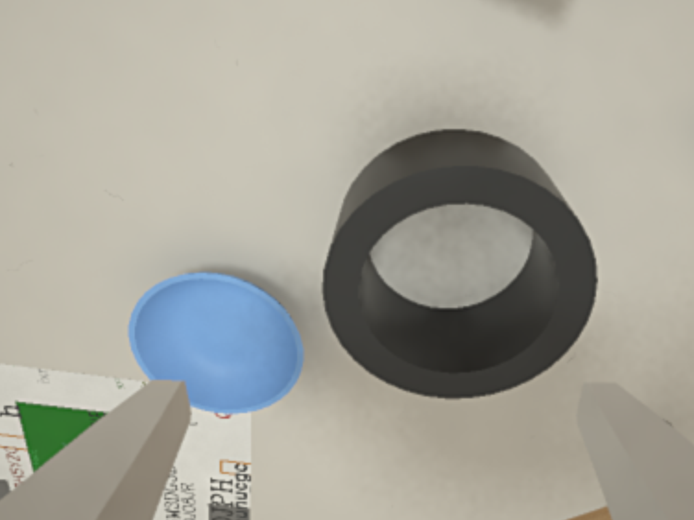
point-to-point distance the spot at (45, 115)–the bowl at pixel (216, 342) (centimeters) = 12.9
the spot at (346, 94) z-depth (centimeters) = 21.6
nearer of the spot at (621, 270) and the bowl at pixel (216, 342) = spot at (621, 270)
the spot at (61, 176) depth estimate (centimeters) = 24.9
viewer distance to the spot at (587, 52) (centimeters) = 19.7
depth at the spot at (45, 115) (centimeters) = 23.5
